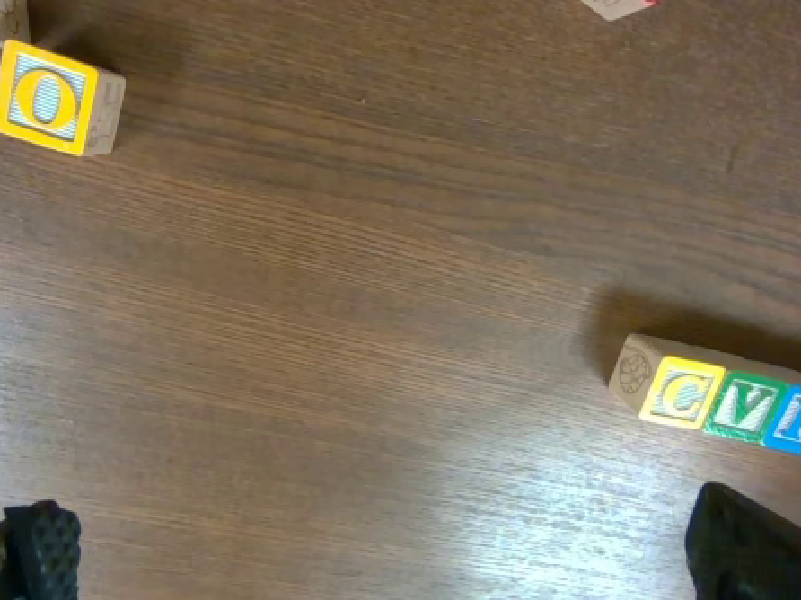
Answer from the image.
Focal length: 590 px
**Tell me whether the small yellow block seen at (685, 383) sits left of the fingers.**
nope

**Would the gripper have to move left or right to meet the wooden block seen at (60, 96)?**
left

**Which way, up or down in its own camera frame, should the end effector shift to point directly at the wooden block seen at (60, 96)?**
up

**Is the gripper going to be short of the wooden block seen at (60, 96) even after moving 200mm in the direction it points?**
nope

**Going 58mm along the direction the fingers point: short of the small yellow block seen at (685, 383) still?**
yep

